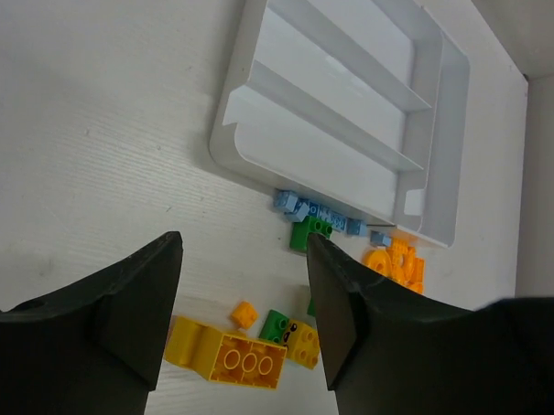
**Question:** Would packing the green lego @ (310,225) away shrink the tally of items right of the gripper in the camera's view?
**Answer:** yes

**Question:** A horizontal line sweeps up the photo from the bottom edge. Which of the green lego @ (310,225) or the yellow lego @ (300,337) does it touch first?
**Answer:** the yellow lego

